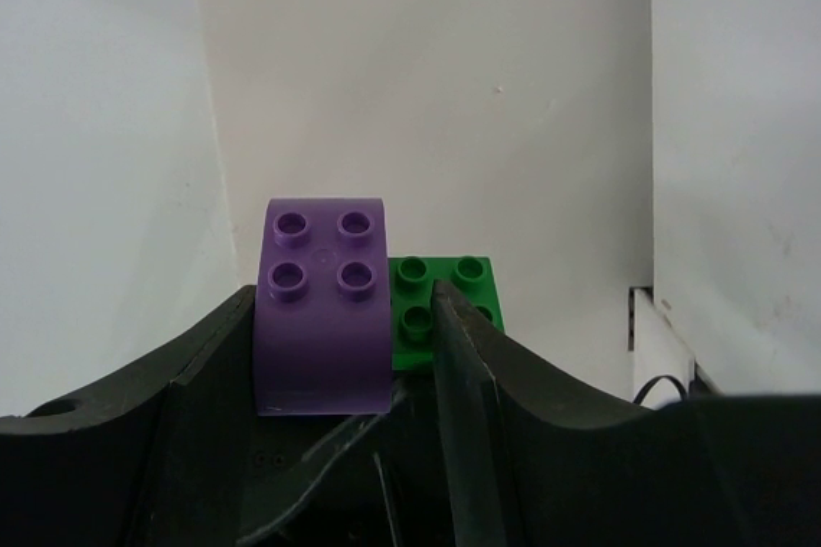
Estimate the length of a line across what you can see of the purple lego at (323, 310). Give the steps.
Actual size ≈ 5.6 cm
Endpoints: (323, 199), (323, 413)
Size in pixels = 413 − 199 = 214 px
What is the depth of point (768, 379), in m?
0.42
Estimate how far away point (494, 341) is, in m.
0.10
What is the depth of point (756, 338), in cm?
43.2
